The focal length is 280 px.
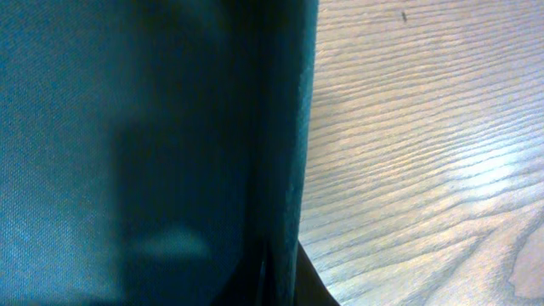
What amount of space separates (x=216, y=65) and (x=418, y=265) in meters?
0.159

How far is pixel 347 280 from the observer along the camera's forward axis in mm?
148

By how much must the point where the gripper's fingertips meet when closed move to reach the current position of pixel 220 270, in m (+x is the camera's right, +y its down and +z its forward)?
(-0.024, 0.021, 0.033)

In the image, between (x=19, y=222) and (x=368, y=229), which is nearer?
(x=19, y=222)

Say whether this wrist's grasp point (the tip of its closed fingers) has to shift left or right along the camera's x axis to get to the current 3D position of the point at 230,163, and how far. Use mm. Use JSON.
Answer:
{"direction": "left", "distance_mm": 20}

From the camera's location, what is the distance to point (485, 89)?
0.179 meters

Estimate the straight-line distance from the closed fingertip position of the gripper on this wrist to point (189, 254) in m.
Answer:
0.050

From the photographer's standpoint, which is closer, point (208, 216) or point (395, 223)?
point (208, 216)

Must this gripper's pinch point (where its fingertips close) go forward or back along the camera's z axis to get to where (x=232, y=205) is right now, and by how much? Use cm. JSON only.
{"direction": "forward", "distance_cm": 3.5}

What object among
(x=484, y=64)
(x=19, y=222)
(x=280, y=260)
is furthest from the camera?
(x=484, y=64)

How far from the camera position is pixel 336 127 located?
0.147 m

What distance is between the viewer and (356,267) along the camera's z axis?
149 mm

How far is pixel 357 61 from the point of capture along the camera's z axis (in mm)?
152

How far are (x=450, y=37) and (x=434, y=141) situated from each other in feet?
0.220

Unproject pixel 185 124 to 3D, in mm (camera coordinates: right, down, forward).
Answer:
(-41, -13, 126)

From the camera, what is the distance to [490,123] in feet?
0.591

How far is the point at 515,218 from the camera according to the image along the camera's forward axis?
0.609 feet

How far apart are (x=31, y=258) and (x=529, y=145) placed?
291 millimetres

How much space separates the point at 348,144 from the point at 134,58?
4.41 inches

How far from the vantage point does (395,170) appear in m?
0.158

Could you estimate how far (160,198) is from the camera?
123 millimetres

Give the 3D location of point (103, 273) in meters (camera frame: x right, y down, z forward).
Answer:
(-0.073, 0.051, 0.116)

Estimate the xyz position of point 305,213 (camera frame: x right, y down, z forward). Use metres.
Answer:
(0.016, 0.031, 0.141)

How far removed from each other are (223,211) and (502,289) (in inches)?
7.60

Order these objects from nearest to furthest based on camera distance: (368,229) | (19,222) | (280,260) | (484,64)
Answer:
(280,260) → (19,222) → (368,229) → (484,64)

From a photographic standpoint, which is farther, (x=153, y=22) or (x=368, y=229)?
(x=368, y=229)

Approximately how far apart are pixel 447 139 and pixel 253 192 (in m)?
0.126
